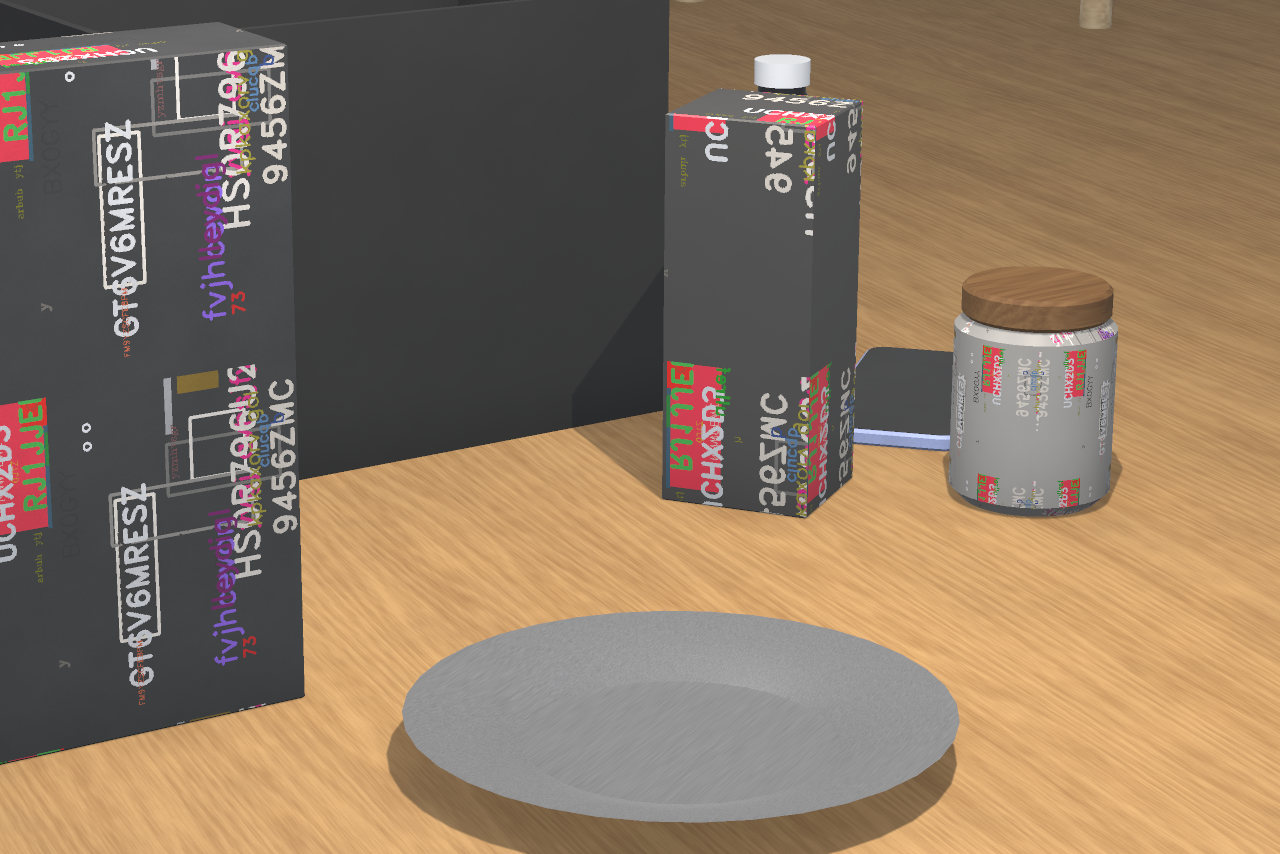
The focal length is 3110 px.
**depth from camera for the plate at (680, 716)**
120 cm, roughly.

**How far is the plate at (680, 716) located from the surface at (1038, 72)?**
143 cm

**Please identify which of the box at (760, 299) and the surface at (70, 553) is nearest the camera.**
the surface at (70, 553)

**Camera distance of the jar at (1033, 391)?**
143 cm from the camera.

